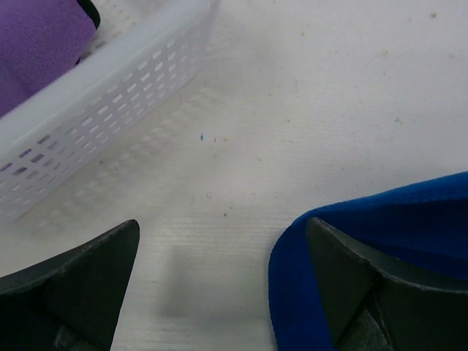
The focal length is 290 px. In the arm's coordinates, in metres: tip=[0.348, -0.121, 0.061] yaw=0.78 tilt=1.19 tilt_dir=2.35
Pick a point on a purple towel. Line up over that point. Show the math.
Purple towel: pixel (46, 34)
Where the gripper would land: (226, 238)
Offset right in the picture ≈ -0.122 m
Offset up in the picture ≈ 0.129 m
Picture right, in the arm's axes = (cos(yaw), sin(yaw)) = (cos(0.78), sin(0.78)) = (0.711, 0.703)
Picture up, in the arm's axes = (-sin(yaw), cos(yaw)) = (-0.703, 0.711)
Move = offset right · picture right + offset up · picture up = -0.122 · (0.711, 0.703) + 0.129 · (-0.703, 0.711) = (-0.177, 0.006) m
New position = tip + move = (0.348, -0.121) + (-0.177, 0.006) = (0.171, -0.115) m
Length of the move = √((-0.177)² + 0.006²) = 0.177 m
Lined up before moving (within 0.02 m)? 0.177 ≥ 0.02, so no
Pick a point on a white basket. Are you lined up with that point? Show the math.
White basket: pixel (130, 71)
Where the gripper would land: (226, 238)
Offset right in the picture ≈ -0.038 m
Offset up in the picture ≈ 0.058 m
Picture right, in the arm's axes = (cos(yaw), sin(yaw)) = (cos(0.78), sin(0.78)) = (0.711, 0.703)
Picture up, in the arm's axes = (-sin(yaw), cos(yaw)) = (-0.703, 0.711)
Move = offset right · picture right + offset up · picture up = -0.038 · (0.711, 0.703) + 0.058 · (-0.703, 0.711) = (-0.068, 0.015) m
New position = tip + move = (0.348, -0.121) + (-0.068, 0.015) = (0.280, -0.106) m
Length of the move = √((-0.068)² + 0.015²) = 0.070 m
Lined up (within 0.02 m)? 0.070 ≥ 0.02, so no
